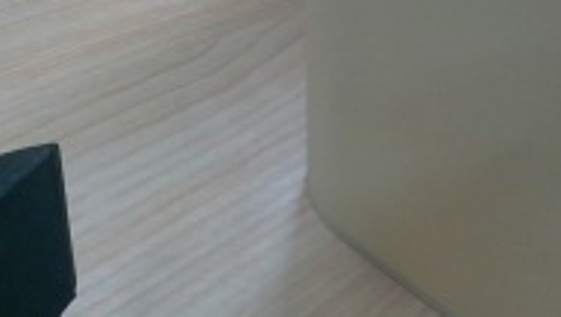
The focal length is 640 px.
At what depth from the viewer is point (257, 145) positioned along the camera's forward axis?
0.658ft

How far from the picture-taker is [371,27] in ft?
0.395

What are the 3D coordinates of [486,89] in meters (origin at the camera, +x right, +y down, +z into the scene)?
(0.034, -0.012, 0.105)

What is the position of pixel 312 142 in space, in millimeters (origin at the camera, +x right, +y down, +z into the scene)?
(9, -4, 170)

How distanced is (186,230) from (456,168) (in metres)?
0.084

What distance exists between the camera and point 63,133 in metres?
0.202

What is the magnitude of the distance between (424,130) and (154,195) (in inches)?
3.57

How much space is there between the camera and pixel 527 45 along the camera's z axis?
0.093 meters

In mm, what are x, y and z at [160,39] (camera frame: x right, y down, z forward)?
(-43, -43, 231)

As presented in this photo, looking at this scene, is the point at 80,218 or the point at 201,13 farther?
the point at 201,13

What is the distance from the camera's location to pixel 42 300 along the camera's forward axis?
87 millimetres

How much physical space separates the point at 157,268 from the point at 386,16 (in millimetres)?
96

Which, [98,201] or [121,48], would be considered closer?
[98,201]

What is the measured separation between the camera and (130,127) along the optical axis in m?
0.204

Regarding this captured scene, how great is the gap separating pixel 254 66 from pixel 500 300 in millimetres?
119

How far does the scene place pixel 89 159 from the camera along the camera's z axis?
19.6 cm

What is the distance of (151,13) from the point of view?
0.241m

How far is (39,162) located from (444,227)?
0.091 m

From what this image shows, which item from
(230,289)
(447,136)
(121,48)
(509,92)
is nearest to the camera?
(509,92)

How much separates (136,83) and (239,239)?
71 millimetres

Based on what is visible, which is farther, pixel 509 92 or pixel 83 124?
pixel 83 124

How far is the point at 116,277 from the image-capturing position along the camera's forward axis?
17.1 cm

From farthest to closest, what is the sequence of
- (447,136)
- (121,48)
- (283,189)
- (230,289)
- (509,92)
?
(121,48)
(283,189)
(230,289)
(447,136)
(509,92)
